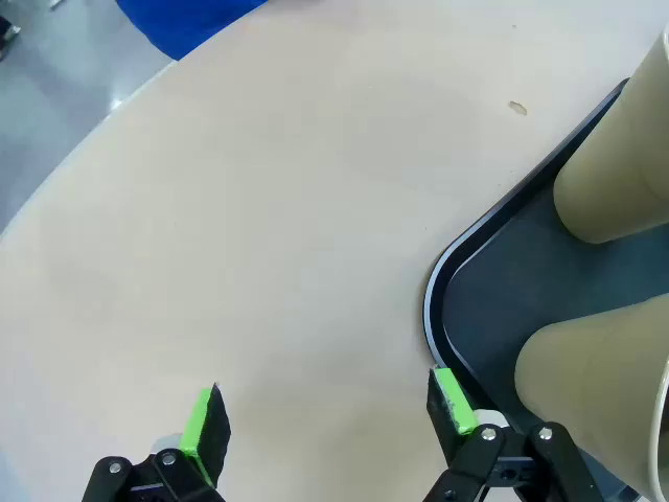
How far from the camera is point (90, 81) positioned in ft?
4.880

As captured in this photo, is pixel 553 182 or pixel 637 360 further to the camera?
pixel 553 182

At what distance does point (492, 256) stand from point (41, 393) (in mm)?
400

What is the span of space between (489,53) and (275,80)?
0.600 feet

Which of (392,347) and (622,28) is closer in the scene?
(392,347)

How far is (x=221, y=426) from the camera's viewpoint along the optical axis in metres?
0.122

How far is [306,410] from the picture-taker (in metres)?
0.239

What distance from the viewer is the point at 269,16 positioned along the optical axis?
0.304m

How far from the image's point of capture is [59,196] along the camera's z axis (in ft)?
0.966

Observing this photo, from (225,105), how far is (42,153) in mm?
1803

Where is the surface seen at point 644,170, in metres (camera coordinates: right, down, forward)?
(0.145, -0.039, 0.130)

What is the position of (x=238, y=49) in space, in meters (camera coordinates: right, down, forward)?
(-0.083, -0.183, 0.299)

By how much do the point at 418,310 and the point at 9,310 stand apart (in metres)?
0.383

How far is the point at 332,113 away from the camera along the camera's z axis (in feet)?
0.903

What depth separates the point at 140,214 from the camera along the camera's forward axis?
27.8 centimetres

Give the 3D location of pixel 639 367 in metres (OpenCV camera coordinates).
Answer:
(0.103, 0.038, 0.093)

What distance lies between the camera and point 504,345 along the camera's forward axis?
22.9 cm

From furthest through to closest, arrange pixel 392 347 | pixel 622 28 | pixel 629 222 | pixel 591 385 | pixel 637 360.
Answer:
pixel 622 28
pixel 392 347
pixel 629 222
pixel 591 385
pixel 637 360

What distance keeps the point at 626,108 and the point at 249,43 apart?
297mm

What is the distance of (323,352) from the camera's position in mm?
245

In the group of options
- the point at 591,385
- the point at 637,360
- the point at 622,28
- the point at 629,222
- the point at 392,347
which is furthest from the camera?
the point at 622,28

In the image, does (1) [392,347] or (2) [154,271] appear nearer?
(1) [392,347]

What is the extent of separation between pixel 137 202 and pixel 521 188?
0.291 m
